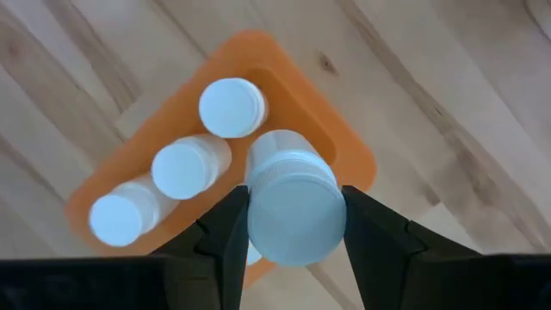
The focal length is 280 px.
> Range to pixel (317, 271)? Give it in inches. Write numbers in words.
Ten inches
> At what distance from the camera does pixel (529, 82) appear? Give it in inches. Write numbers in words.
Nine inches
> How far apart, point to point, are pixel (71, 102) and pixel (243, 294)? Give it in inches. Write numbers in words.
Nine inches
